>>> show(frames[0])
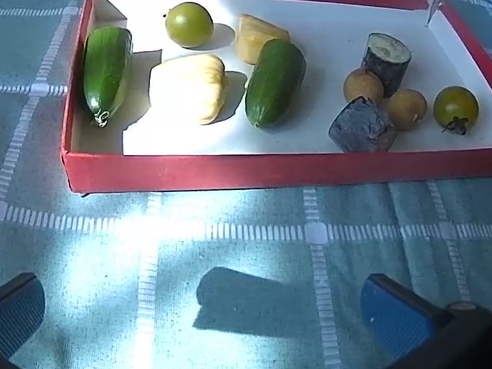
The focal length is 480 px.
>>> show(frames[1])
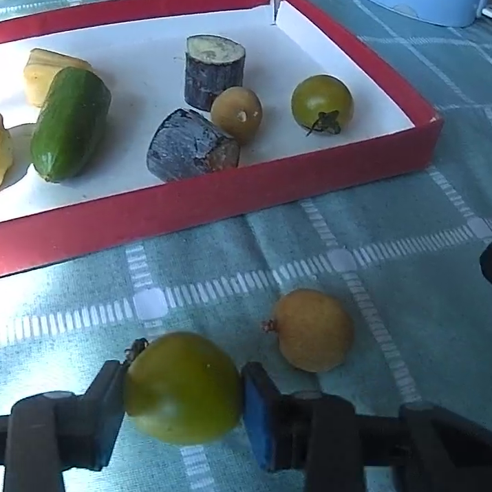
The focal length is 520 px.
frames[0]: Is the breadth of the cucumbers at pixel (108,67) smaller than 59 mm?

Yes

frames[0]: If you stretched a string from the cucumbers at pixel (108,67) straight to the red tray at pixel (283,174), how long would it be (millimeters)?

Estimated: 125 mm.

